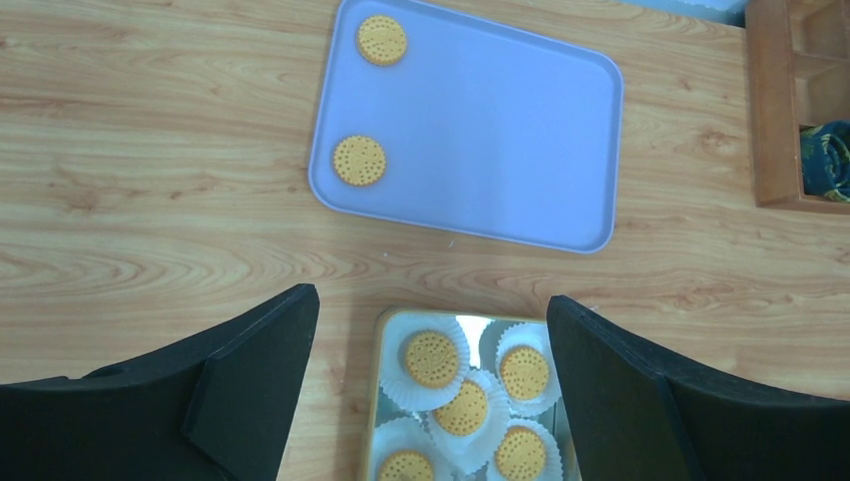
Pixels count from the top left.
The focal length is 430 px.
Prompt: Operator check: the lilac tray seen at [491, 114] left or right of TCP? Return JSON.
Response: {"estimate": "right"}

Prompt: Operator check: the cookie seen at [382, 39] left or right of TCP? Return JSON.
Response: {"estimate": "left"}

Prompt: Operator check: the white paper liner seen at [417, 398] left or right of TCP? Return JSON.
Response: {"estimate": "left"}

